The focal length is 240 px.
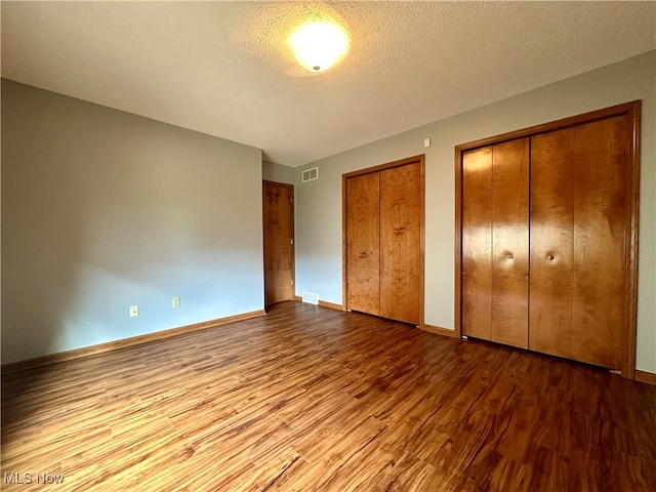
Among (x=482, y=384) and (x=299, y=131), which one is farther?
(x=299, y=131)

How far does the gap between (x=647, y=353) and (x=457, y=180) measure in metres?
2.06

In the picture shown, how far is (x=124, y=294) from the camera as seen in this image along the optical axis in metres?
2.66

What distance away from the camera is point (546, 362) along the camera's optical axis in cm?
225

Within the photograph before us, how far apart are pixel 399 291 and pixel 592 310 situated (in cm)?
183

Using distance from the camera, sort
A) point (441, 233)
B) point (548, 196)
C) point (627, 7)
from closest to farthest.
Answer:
1. point (627, 7)
2. point (548, 196)
3. point (441, 233)

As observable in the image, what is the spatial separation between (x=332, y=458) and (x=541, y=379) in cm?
184

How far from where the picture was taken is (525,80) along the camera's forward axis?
2176 millimetres

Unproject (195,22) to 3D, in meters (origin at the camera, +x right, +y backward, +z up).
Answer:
(-0.85, -1.56, 1.43)

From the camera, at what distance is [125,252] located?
2.68 meters

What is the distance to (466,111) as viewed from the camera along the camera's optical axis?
271cm

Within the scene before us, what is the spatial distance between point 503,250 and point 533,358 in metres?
1.05

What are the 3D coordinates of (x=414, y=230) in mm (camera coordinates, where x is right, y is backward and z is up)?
(1141, -3219, 209)

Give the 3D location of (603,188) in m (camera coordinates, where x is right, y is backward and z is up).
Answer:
(2.31, -2.05, 0.49)

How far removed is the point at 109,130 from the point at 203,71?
143cm

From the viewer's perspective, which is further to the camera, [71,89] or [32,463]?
[71,89]

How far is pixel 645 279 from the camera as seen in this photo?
189 cm

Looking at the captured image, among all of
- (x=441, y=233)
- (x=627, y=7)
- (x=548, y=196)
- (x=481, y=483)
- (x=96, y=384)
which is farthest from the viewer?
(x=441, y=233)

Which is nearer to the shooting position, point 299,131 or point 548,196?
point 548,196

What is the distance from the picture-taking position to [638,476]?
114cm

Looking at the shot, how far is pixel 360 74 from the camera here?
2057 millimetres

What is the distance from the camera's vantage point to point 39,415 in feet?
5.18

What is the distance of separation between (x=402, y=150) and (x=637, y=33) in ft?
6.38
